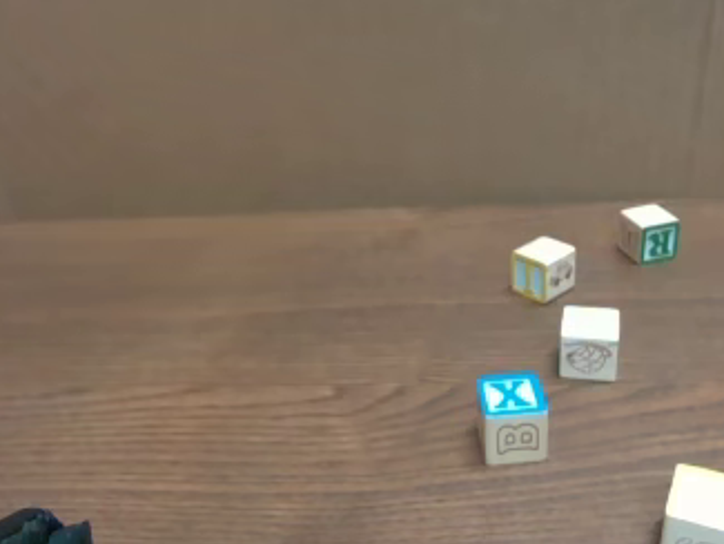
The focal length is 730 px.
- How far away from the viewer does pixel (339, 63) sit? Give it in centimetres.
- 58.6 centimetres
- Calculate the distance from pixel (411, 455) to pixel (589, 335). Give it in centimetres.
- 11.3 centimetres
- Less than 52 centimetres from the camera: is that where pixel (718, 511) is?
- yep
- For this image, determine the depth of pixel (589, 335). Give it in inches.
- 14.6 inches
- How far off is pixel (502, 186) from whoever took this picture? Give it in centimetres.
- 60.8 centimetres
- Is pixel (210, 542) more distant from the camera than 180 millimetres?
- yep
